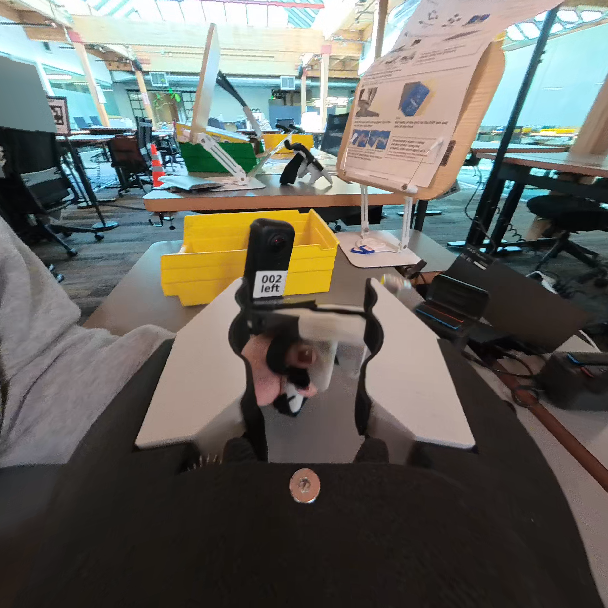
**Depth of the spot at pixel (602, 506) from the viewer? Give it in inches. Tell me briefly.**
The z-distance from the camera to the spot at pixel (602, 506) is 9 inches.

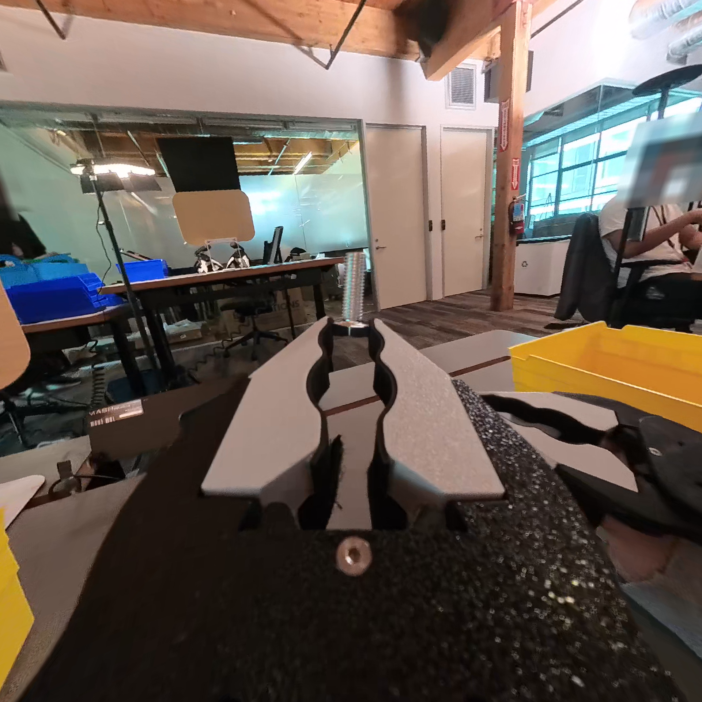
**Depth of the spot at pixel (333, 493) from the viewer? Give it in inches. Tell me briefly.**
The z-distance from the camera to the spot at pixel (333, 493) is 13 inches.

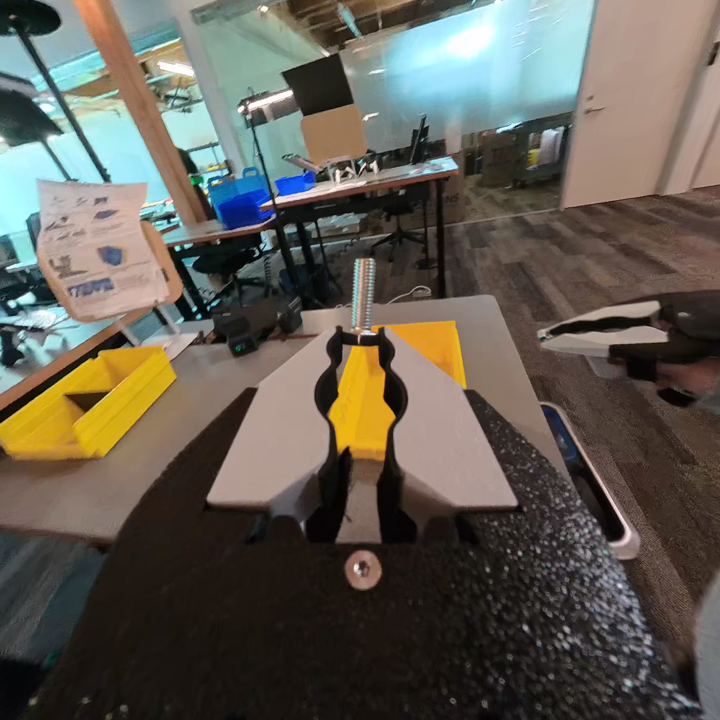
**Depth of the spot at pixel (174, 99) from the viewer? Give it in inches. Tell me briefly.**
The z-distance from the camera to the spot at pixel (174, 99) is 149 inches.

